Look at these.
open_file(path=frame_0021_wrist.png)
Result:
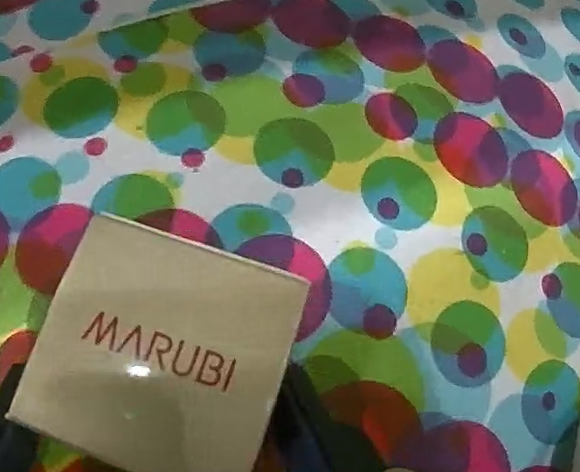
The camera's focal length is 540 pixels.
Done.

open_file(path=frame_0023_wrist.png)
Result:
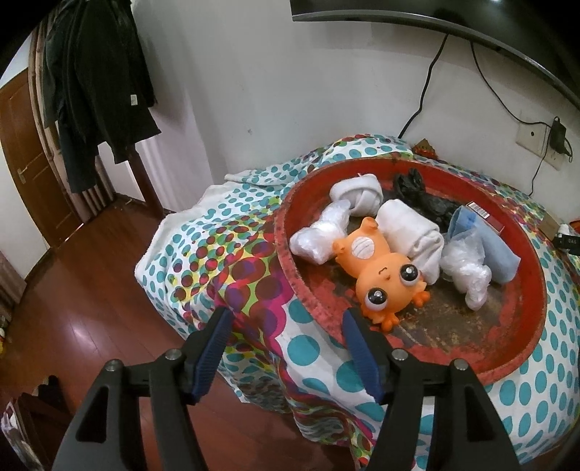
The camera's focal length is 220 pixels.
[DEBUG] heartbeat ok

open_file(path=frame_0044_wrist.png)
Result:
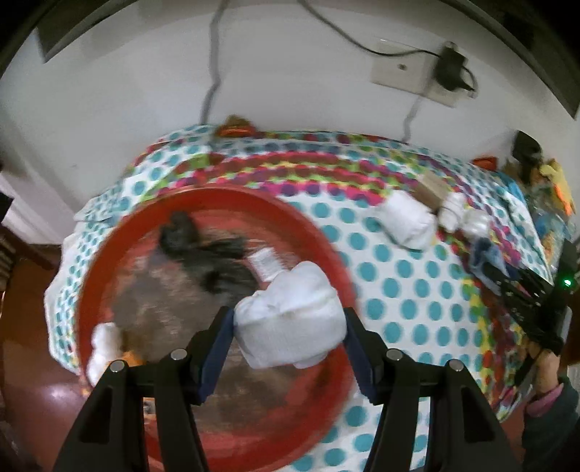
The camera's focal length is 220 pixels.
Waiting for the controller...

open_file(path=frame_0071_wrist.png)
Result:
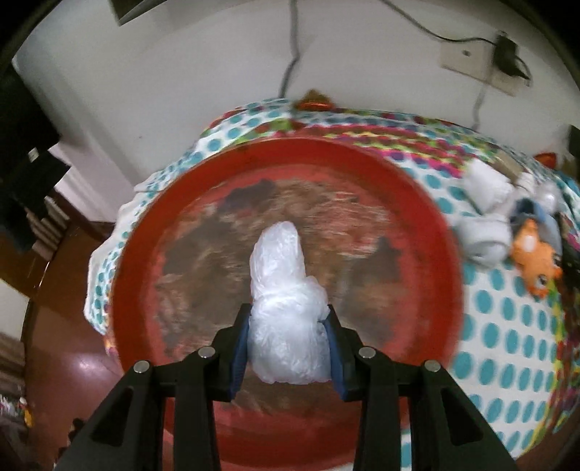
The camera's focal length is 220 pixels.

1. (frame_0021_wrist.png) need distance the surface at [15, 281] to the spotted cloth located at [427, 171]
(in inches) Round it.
5
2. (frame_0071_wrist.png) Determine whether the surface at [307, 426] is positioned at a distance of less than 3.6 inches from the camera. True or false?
False.
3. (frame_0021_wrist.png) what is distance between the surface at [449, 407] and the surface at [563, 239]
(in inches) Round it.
3
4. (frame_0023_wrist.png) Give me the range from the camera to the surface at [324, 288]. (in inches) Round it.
8
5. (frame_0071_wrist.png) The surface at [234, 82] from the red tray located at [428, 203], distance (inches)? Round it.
16
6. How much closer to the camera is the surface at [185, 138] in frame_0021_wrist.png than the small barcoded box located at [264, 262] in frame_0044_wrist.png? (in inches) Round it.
2
